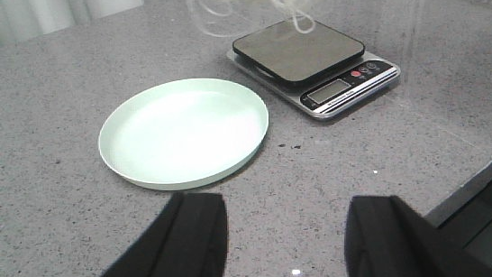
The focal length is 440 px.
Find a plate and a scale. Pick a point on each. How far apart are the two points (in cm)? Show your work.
Plate: at (186, 132), depth ≈ 50.2 cm
Scale: at (353, 81), depth ≈ 54.1 cm
Difference in the image plane ≈ 20.4 cm
Depth difference = 54.1 - 50.2 = 3.9 cm
Distance = sqrt(difference in the image plane^2 + depth difference^2) = sqrt(20.4^2 + 3.9^2) = 20.8 cm
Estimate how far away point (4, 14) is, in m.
0.709
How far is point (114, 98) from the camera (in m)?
0.572
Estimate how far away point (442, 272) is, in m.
0.079
